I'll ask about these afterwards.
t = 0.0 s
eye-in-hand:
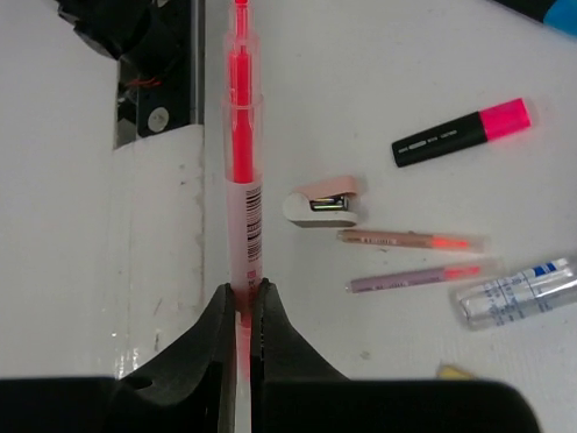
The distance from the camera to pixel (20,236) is 59.5 centimetres.
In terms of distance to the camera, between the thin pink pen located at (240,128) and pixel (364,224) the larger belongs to pixel (364,224).
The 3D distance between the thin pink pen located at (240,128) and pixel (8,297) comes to 60.4 centimetres.
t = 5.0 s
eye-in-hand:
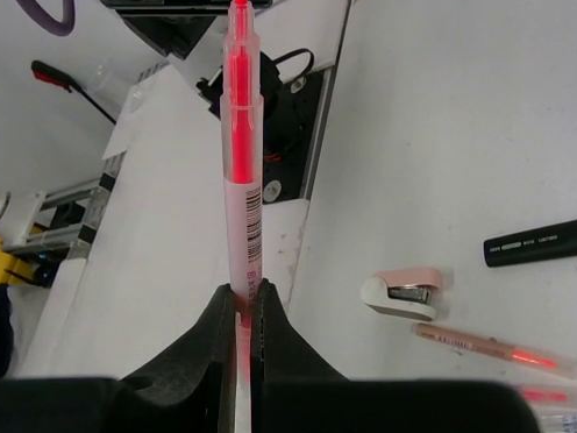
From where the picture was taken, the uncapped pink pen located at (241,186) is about 11.5 centimetres away.
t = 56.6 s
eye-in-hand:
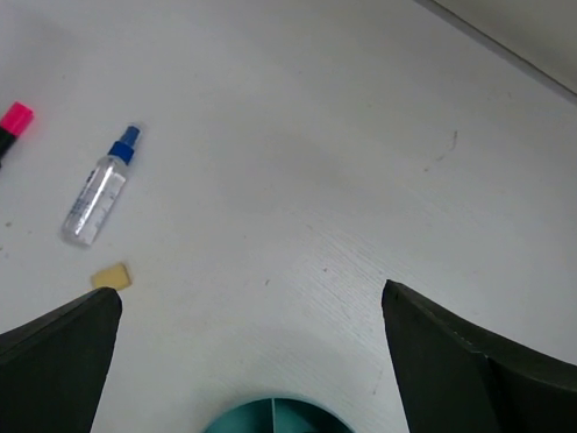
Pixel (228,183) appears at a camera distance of 47.8 centimetres.
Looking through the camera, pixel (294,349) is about 43.5 centimetres away.
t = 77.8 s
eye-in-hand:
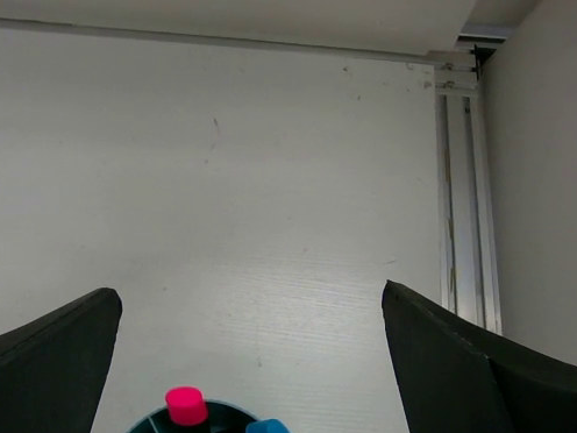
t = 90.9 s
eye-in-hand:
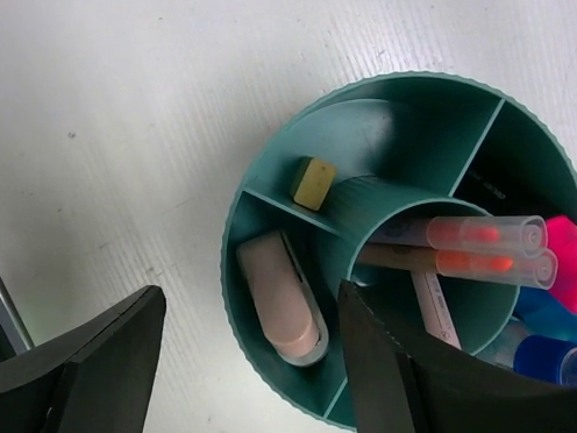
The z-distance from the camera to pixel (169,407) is 28.6 centimetres.
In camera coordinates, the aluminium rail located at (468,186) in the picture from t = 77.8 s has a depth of 54.8 centimetres.
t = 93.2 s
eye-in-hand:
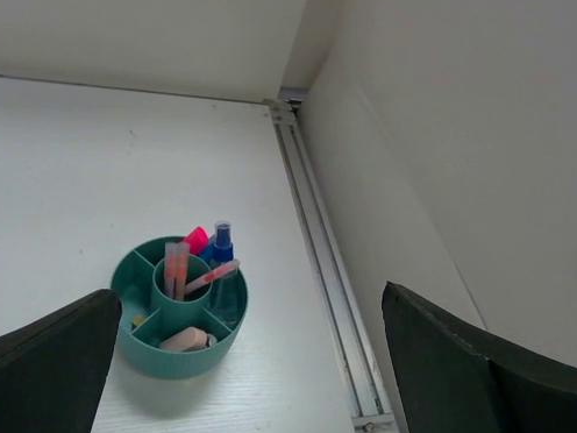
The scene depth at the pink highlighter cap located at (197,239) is 50.8 centimetres.
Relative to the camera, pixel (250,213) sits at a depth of 72.0 centimetres.
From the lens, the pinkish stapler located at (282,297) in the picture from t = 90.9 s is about 19.2 centimetres away.
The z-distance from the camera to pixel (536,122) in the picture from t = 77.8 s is 51.2 centimetres.
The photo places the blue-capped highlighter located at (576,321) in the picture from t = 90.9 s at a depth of 17.4 centimetres.
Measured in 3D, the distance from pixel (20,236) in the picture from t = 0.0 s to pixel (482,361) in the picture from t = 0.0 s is 56.9 centimetres.
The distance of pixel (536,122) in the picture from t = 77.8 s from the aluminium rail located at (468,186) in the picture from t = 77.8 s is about 9.6 centimetres.
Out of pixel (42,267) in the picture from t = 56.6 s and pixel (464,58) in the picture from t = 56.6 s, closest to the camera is pixel (42,267) in the picture from t = 56.6 s.
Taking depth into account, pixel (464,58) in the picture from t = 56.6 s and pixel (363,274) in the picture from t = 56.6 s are 27.9 centimetres apart.
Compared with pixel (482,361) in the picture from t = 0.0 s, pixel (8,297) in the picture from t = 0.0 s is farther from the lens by 23.2 centimetres.
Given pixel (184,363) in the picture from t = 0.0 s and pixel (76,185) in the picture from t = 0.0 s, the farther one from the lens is pixel (76,185) in the picture from t = 0.0 s.
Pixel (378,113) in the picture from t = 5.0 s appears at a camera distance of 53.9 centimetres.
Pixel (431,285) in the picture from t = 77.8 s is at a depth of 48.2 centimetres.
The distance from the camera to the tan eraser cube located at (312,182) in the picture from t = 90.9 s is 20.3 centimetres.
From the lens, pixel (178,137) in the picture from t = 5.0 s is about 82.2 centimetres away.
